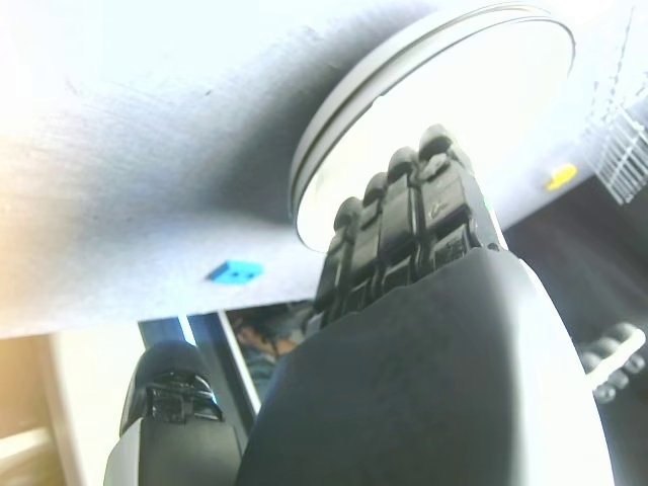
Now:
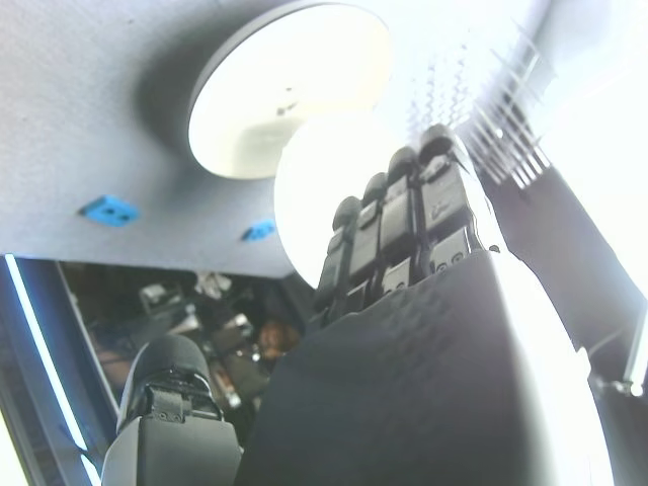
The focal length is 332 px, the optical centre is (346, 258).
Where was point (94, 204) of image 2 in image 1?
[219, 270]
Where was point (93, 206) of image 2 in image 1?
[218, 272]
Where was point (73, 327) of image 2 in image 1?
[226, 348]
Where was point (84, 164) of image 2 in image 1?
[200, 241]
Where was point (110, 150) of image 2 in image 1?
[223, 223]
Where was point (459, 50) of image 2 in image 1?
out of view
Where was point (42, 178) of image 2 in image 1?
[163, 261]
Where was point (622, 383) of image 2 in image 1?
out of view
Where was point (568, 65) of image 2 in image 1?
out of view
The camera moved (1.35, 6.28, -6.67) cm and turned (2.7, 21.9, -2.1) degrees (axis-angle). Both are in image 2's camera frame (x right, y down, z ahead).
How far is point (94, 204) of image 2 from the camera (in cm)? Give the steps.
Match in image 1: (219, 270)
Lens distortion: small
Corrected for the turn = (219, 270) rotated by (-2.7, -21.9, 2.1) degrees = (37, 283)
Disparity in y = 283 - 204 = 79 px
Pixels from centre = 283 - 258 = 25 px
Depth = (focal length · move down - pixels from centre · move ahead) / disparity = (332 · 6.28 - 25 · (-6.67)) / 79 = (2084.96 - (-166.75)) / 79 = 2251.71 / 79 = 28.5 cm
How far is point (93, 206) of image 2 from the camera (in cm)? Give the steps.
Match in image 1: (218, 272)
Lens distortion: small
Corrected for the turn = (218, 272) rotated by (-2.7, -21.9, 2.1) degrees = (35, 285)
Disparity in y = 285 - 206 = 79 px
Pixels from centre = 285 - 258 = 27 px
Depth = (focal length · move down - pixels from centre · move ahead) / disparity = (332 · 6.28 - 27 · (-6.67)) / 79 = (2084.96 - (-180.09)) / 79 = 2265.05 / 79 = 28.7 cm
